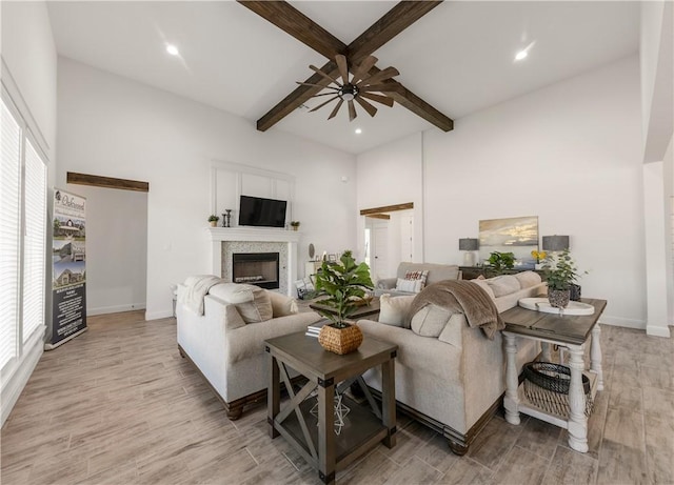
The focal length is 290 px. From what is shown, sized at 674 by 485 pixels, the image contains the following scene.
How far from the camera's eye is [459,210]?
6.14 meters

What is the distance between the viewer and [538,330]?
1.79 metres

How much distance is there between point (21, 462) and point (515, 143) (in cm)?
713

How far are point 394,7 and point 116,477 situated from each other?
4767mm

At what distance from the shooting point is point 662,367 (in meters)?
2.85

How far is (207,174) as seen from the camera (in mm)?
5613

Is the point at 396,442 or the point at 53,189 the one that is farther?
the point at 53,189

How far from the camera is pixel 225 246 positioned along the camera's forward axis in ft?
18.9

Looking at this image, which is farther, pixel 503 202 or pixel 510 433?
pixel 503 202

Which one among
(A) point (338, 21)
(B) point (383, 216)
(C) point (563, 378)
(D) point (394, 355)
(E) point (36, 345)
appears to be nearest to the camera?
(D) point (394, 355)

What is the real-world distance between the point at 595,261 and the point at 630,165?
4.92ft

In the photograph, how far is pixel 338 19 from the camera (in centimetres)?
351

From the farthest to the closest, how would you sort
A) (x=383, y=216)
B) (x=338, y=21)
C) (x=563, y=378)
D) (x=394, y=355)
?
(x=383, y=216), (x=338, y=21), (x=563, y=378), (x=394, y=355)

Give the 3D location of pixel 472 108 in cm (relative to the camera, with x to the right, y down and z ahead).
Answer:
(274, -271, 577)

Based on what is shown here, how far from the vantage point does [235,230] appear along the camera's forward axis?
5.72 meters

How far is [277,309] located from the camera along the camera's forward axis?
253 centimetres

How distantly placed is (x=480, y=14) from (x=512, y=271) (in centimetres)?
379

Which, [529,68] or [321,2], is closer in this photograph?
[321,2]

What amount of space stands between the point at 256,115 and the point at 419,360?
5.86 m

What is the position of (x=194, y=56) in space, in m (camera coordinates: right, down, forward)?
(-2.09, -2.73, 4.17)

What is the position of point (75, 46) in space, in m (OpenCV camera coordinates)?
(-3.70, -2.77, 4.03)

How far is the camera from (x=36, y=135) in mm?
2957

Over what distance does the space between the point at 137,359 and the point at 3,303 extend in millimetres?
1313
